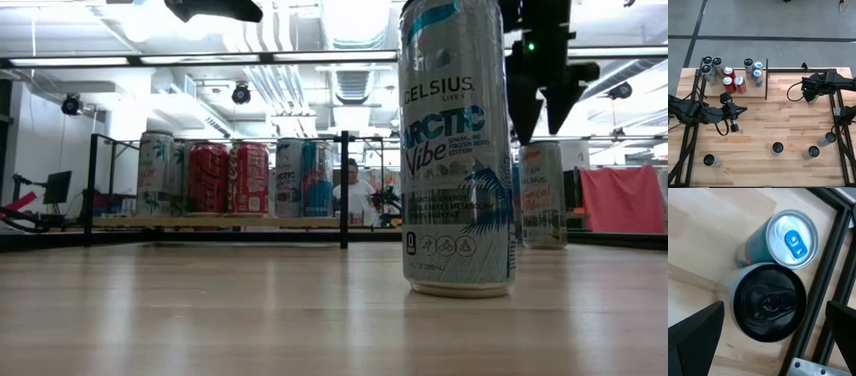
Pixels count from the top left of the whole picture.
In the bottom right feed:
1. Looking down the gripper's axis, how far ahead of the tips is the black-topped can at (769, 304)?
~0.008 m.
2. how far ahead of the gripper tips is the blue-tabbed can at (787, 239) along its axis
~0.051 m.
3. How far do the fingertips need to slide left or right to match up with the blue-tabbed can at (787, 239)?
Right: 0.011 m.
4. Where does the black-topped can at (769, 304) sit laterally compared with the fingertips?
Left: 0.006 m.
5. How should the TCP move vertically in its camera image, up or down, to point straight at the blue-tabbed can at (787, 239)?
Up.
